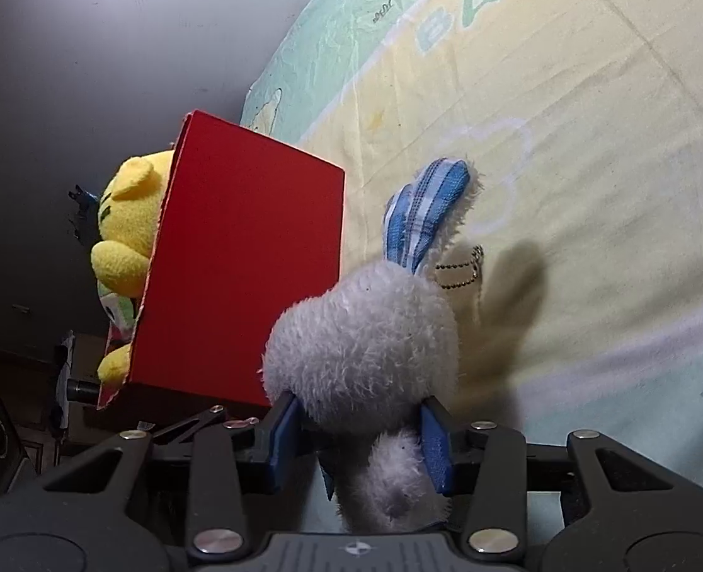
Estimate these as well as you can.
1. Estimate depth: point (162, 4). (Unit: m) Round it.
around 0.60 metres
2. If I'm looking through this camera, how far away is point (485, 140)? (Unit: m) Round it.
around 0.23 metres
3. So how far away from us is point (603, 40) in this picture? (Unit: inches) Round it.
around 7 inches
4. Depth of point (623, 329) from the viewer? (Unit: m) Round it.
around 0.14 metres
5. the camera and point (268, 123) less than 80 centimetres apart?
yes
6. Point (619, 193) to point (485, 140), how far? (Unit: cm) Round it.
around 9 centimetres
